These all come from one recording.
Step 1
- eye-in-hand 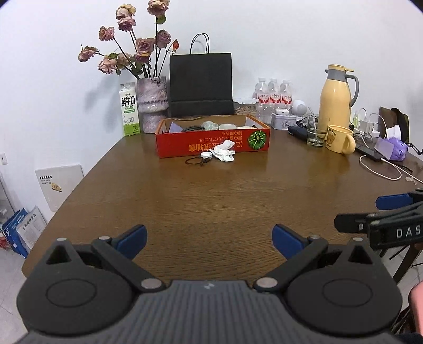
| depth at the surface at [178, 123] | 28.4 in |
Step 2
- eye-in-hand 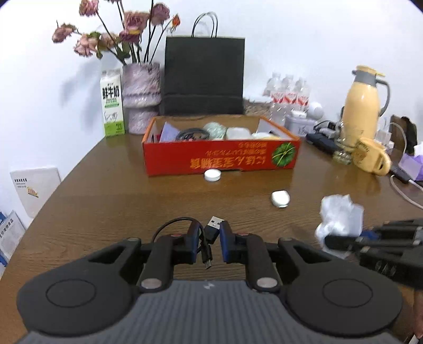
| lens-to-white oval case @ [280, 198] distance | 12.0 in |
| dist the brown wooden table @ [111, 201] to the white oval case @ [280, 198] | 11.2 in |
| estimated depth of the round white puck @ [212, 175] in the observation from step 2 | 14.6 in |
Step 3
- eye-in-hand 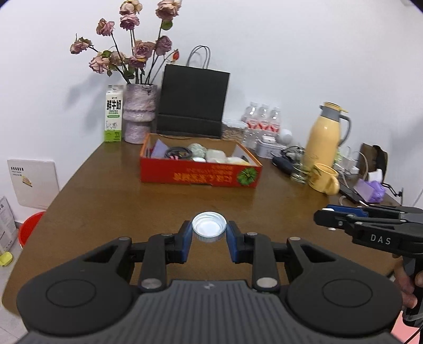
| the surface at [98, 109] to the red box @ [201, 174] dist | 24.2 in |
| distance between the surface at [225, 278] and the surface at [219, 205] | 7.9 in |
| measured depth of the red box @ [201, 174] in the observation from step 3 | 20.3 in |
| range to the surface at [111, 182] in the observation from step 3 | 18.6 in |
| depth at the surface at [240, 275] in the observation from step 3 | 11.3 in |
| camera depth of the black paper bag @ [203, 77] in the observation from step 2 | 22.2 in |
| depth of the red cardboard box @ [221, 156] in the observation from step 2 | 14.9 in |
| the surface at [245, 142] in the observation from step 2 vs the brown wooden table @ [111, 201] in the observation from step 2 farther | the surface at [245, 142] in the observation from step 2 |
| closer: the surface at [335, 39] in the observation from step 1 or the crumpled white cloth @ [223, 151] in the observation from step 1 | the crumpled white cloth @ [223, 151] in the observation from step 1 |
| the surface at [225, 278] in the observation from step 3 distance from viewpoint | 11.0 in |
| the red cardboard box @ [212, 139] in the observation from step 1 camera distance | 21.1 in |
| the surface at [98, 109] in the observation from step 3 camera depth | 29.5 in |
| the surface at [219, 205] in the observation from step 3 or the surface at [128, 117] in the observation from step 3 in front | the surface at [219, 205] in the observation from step 3 |
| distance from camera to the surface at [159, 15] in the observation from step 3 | 16.3 in |
